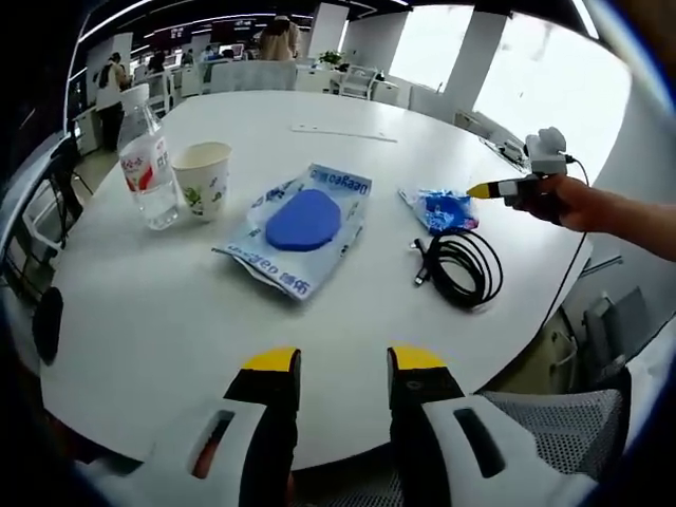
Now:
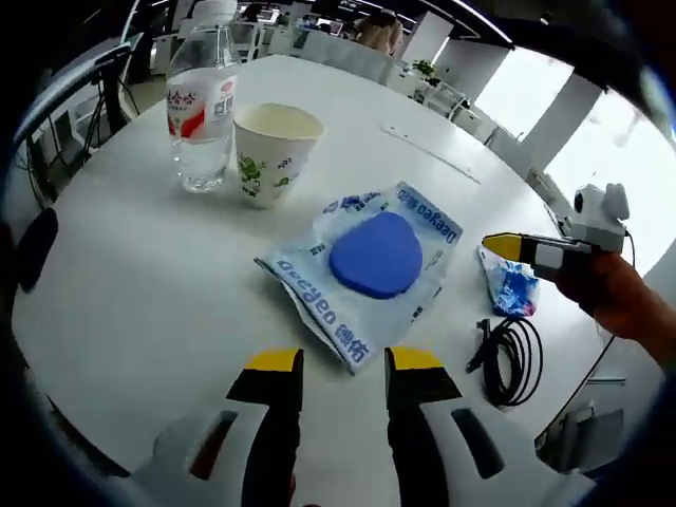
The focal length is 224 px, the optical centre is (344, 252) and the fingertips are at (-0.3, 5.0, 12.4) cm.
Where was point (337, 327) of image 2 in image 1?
[280, 274]
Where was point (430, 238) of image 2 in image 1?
[344, 196]
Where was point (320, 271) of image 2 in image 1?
[261, 246]
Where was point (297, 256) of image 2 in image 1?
[242, 241]
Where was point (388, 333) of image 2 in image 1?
[324, 270]
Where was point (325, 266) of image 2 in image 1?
[264, 242]
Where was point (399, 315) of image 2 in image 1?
[330, 255]
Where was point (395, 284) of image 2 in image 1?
[322, 236]
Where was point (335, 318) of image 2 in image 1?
[277, 269]
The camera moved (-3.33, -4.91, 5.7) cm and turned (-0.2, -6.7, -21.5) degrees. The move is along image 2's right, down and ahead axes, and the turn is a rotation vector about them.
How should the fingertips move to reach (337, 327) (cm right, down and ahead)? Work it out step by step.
Match in image 1: (280, 274)
Lens distortion: small
Without the rotation = (280, 274) rotated by (0.2, 6.7, 21.5) degrees = (304, 253)
Shift in y = 253 − 327 = -74 px
Pixels from centre = 253 − 252 = 1 px
Depth = (focal length × move down − pixels from centre × move ahead) ÷ shift = (224 × (-4.91) − 1 × 5.7) ÷ (-74) = (-1099.84 − 5.7) ÷ (-74) = -1105.54 ÷ (-74) = 14.9 cm
Right of the camera ≈ -0.5 cm
Down from the camera ≈ 5.2 cm
From the fingertips = (right, down, depth) − fingertips = (-0.5, 5.2, 14.9) − (-0.3, 5.0, 12.4) = (-0.2, 0.2, 2.5) cm
Between the fingers? no
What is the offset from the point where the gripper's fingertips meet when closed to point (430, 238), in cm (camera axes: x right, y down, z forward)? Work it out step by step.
Match in image 1: (344, 196)
Lens distortion: too large to triangulate
Estimated depth ≈ 24.2 cm
Right of the camera ≈ 9.8 cm
Down from the camera ≈ -1.6 cm
From the fingertips = (right, down, depth) − fingertips = (9.8, -1.6, 24.2) − (-0.3, 5.0, 12.4) = (10.1, -6.6, 11.8) cm
Between the fingers? no
